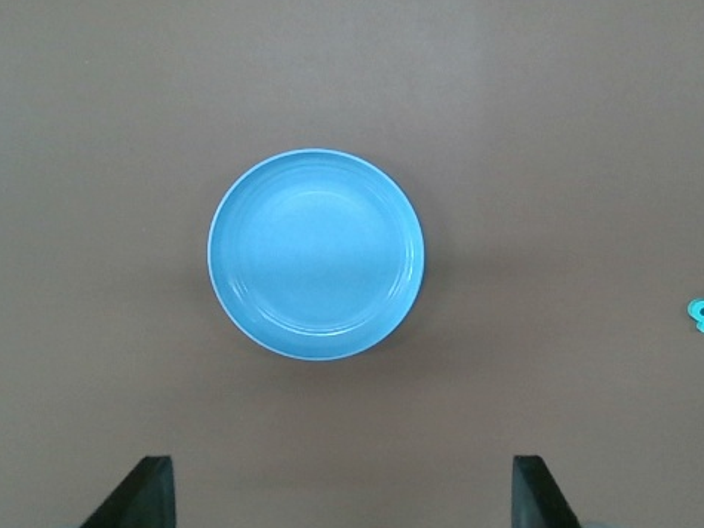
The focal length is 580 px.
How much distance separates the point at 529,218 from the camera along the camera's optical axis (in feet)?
1.770

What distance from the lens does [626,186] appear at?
0.531m

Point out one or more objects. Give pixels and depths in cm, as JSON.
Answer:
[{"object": "blue plate", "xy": [316, 255], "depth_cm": 54.5}]

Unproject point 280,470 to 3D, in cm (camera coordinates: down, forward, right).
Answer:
(21.2, 59.7, -7.2)

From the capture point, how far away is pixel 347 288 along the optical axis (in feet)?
1.804

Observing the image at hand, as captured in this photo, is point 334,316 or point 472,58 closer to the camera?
point 472,58

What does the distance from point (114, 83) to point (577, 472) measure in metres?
0.592

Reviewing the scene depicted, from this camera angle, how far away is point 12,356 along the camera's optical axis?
0.579 meters

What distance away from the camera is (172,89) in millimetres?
523

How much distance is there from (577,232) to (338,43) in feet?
0.933

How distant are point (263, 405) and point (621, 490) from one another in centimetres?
38.6

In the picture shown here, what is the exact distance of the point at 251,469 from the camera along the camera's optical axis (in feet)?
1.962

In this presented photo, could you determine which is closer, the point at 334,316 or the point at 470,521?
the point at 334,316

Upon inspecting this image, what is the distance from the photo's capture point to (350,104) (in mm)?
522

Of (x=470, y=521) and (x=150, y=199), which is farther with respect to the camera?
(x=470, y=521)

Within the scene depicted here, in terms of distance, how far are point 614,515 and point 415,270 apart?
13.71 inches

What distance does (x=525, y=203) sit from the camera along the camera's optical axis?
0.537 m

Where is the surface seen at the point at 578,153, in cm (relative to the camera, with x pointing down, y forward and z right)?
(-10.4, 52.6, 21.3)
